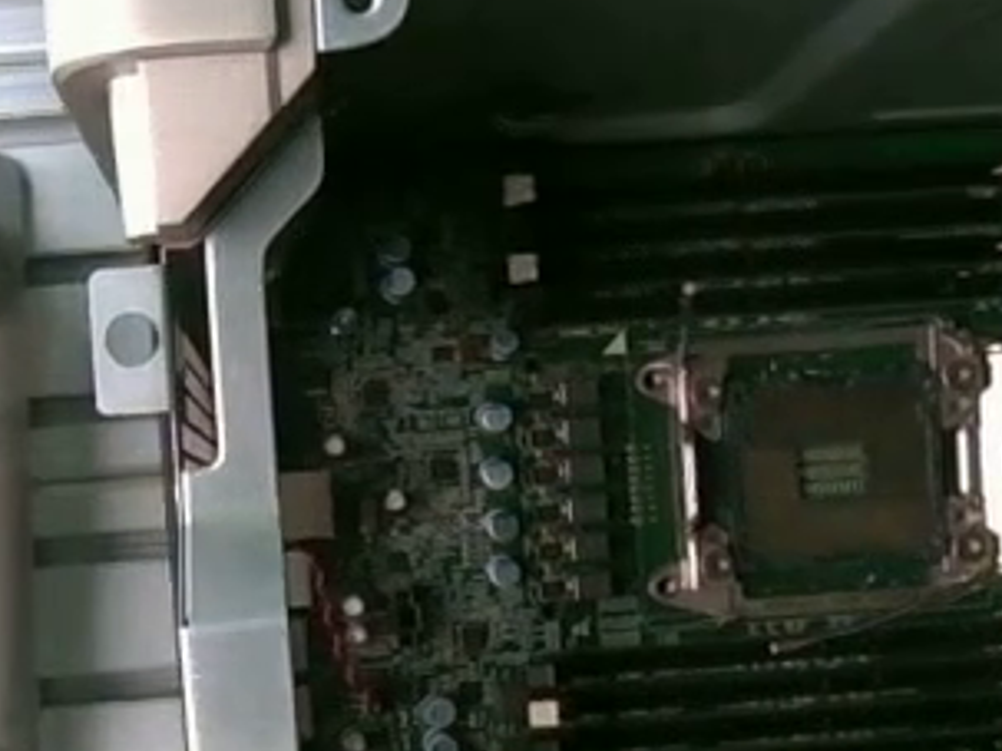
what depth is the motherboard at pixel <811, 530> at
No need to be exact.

35 centimetres

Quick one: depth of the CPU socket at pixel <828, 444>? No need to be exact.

35 centimetres

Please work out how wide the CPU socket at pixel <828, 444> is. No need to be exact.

8 centimetres

